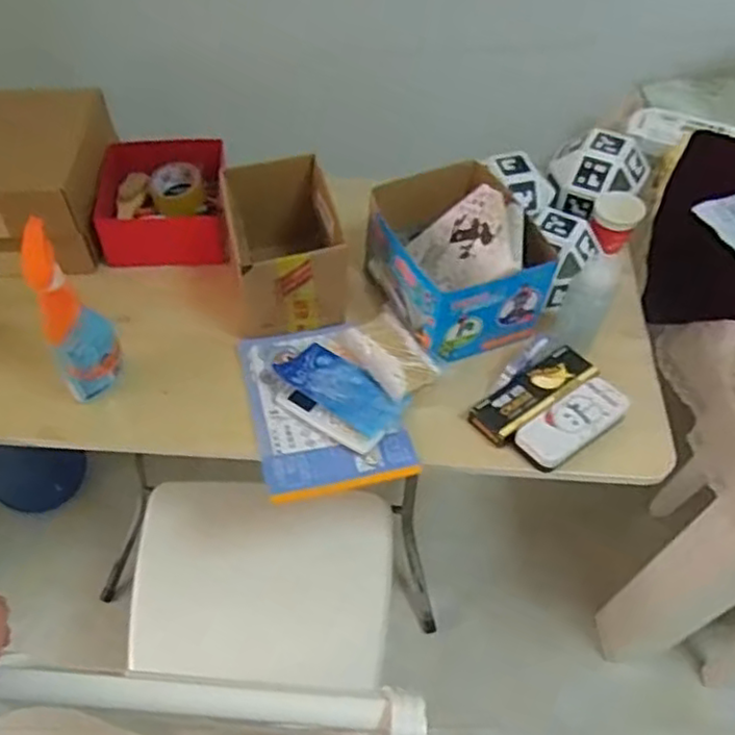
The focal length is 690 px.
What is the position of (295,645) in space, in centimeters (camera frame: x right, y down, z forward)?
(-14.5, 56.1, 131.6)

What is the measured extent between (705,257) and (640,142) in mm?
225

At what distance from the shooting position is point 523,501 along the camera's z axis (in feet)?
5.670

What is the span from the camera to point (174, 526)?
1.267m

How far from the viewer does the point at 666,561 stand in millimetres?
1259

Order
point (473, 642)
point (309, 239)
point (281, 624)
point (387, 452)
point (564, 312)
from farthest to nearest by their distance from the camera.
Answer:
point (473, 642), point (281, 624), point (309, 239), point (564, 312), point (387, 452)

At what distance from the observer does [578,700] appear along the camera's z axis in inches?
55.04

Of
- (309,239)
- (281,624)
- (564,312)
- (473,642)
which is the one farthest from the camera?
(473,642)

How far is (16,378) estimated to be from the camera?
1.483m

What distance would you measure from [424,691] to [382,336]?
2.839ft

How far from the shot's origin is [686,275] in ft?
4.173

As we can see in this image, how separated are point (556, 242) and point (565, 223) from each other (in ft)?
0.166

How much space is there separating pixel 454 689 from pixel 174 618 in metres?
0.629

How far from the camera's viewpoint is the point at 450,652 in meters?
1.485

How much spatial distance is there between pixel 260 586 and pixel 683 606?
0.748 meters

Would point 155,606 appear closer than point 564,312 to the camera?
No

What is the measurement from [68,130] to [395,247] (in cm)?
85.0

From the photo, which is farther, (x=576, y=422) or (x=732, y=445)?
(x=732, y=445)

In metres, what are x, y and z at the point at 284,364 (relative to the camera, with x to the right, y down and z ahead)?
(-0.123, -0.001, 1.000)

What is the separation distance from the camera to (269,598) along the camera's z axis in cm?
131.3

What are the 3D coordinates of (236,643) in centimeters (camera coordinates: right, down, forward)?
(-26.8, 56.9, 133.2)

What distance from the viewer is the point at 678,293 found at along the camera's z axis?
1.278 m
